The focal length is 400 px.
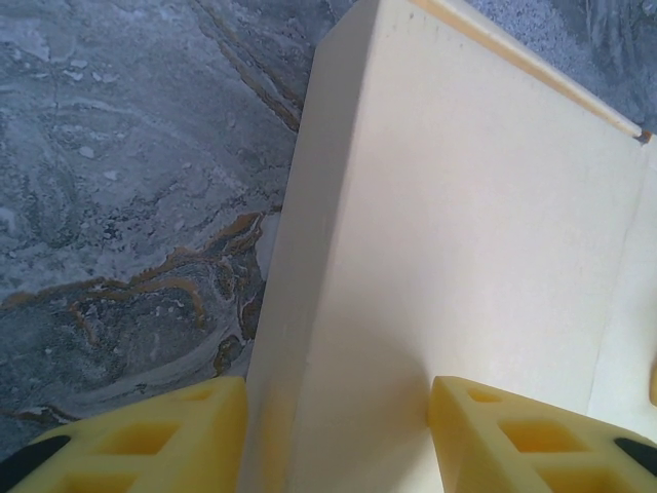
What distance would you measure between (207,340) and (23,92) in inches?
2.76

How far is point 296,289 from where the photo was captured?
0.304 ft

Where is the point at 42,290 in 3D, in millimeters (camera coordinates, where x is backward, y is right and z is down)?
(-88, -64, 10)

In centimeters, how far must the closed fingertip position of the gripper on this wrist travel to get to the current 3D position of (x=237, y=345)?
3.4

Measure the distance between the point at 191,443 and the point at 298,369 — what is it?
0.025 metres

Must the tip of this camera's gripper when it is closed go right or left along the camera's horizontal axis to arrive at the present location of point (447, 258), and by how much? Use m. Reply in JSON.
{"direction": "right", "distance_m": 0.026}

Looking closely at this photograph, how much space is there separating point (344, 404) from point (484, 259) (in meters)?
0.050

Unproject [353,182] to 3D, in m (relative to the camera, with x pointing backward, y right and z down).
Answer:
(-0.083, 0.004, -0.013)

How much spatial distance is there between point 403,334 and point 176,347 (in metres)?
0.058

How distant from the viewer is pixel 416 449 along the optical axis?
3.66 inches

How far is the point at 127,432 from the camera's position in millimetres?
69

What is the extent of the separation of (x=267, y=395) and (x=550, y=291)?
0.085m

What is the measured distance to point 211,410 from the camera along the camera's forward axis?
7.3 centimetres

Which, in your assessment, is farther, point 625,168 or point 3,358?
point 625,168

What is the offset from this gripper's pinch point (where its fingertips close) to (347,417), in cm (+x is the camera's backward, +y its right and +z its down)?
(0.9, 0.2, 0.0)

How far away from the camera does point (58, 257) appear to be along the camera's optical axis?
0.090 m

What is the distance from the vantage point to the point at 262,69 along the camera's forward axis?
11.2cm

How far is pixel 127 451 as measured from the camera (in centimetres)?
6.9

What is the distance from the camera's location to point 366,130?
0.276ft

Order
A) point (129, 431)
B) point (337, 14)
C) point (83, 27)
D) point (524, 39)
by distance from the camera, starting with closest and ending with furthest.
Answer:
point (129, 431) < point (83, 27) < point (337, 14) < point (524, 39)

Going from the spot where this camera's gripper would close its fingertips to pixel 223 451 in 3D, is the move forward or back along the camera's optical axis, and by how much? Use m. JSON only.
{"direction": "back", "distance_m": 0.017}

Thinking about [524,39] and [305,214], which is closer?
[305,214]

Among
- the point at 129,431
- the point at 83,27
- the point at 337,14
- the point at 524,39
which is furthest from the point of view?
the point at 524,39

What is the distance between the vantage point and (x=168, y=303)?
10.1 centimetres

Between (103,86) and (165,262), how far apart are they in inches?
1.72

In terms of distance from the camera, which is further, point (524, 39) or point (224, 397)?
point (524, 39)

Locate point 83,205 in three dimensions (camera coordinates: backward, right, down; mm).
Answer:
(-92, -57, -9)
